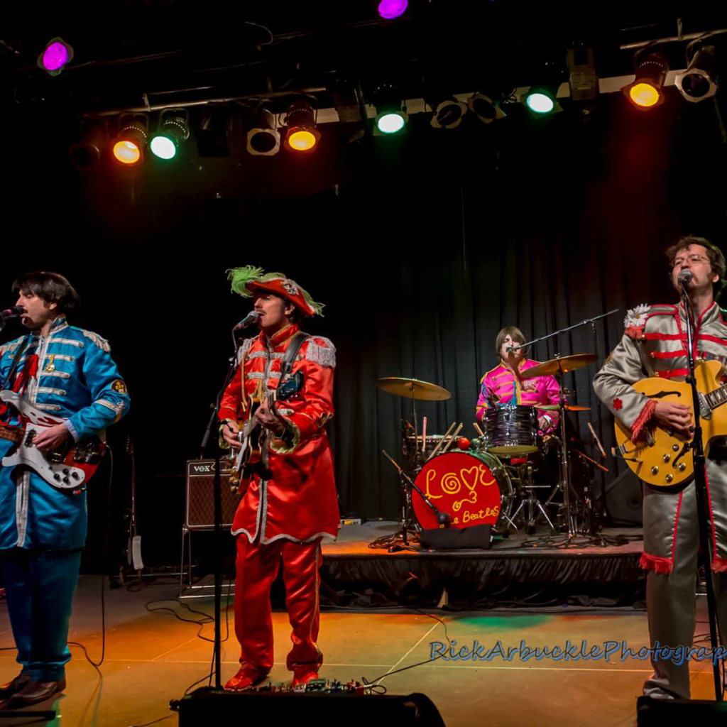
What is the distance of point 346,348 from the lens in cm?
898

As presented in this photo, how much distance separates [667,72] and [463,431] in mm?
4534

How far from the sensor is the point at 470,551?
222 inches

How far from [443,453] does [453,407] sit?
2769 millimetres

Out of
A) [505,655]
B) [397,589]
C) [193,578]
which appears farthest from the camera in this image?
[193,578]

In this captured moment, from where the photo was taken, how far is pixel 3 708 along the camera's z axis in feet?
11.2

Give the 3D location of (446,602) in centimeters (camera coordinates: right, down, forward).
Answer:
(66, 190, 559)

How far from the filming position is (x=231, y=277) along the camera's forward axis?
4.51 meters

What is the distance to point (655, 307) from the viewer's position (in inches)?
136

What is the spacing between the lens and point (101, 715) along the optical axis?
3.33m

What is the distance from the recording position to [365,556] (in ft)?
18.8

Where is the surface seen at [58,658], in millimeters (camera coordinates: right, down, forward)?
(-1568, 1517, 3609)

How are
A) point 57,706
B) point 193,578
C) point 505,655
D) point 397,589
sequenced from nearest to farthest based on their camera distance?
point 57,706 < point 505,655 < point 397,589 < point 193,578

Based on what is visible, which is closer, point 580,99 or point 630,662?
point 630,662

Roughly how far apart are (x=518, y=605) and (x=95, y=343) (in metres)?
3.73

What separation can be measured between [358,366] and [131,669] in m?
5.27

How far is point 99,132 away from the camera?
6.61 meters

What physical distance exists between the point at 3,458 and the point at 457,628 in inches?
124

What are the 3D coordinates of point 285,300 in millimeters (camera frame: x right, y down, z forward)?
(-430, -344, 3846)

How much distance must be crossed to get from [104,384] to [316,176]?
4.04 m

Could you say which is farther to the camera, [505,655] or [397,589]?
[397,589]

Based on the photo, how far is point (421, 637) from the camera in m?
4.71
